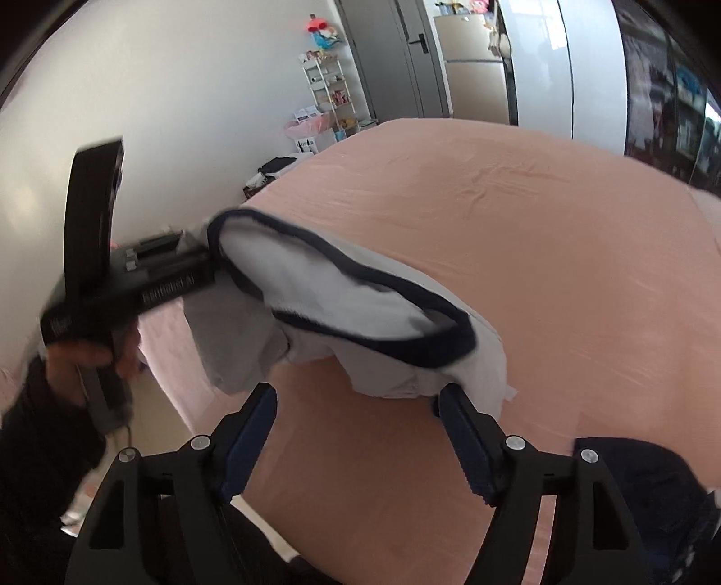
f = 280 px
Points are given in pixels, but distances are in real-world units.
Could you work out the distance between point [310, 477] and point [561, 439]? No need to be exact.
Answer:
26cm
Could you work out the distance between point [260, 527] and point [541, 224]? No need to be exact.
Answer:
61cm
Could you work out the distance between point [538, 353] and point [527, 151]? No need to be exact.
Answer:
73cm
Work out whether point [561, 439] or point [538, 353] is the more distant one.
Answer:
Point [538, 353]
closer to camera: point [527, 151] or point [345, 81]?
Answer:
Point [527, 151]
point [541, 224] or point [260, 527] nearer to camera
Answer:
Point [260, 527]
